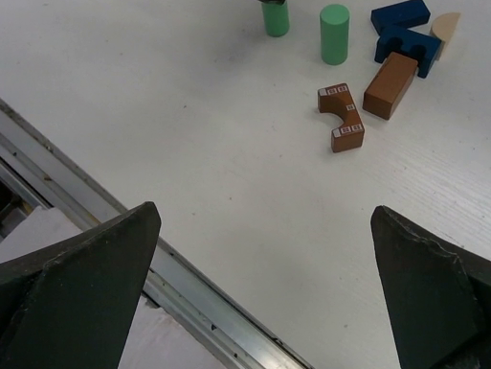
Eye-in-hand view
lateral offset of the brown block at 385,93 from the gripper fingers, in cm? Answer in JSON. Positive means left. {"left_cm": -10.7}
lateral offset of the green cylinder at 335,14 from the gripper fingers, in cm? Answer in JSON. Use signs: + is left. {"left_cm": -6.0}
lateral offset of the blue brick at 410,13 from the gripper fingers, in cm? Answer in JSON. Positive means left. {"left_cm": -15.1}
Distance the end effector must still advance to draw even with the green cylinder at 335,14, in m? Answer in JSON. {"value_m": 0.276}
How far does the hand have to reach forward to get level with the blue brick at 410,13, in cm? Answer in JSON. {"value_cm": 32.5}
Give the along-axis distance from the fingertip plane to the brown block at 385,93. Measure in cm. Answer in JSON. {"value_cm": 20.7}
